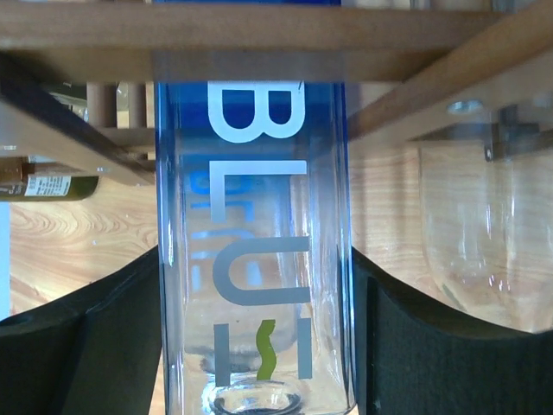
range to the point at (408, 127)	106 millimetres
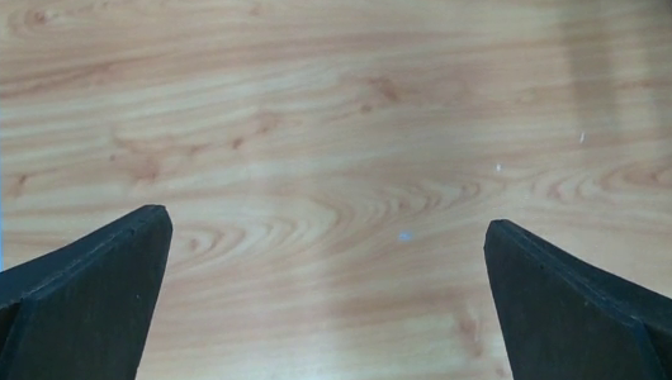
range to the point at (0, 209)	393 millimetres
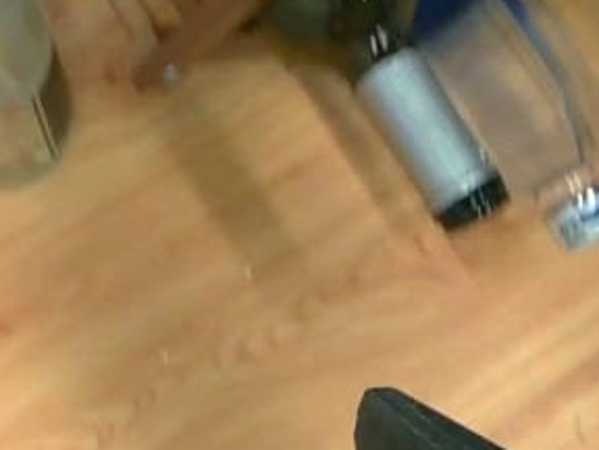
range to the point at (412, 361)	502 millimetres
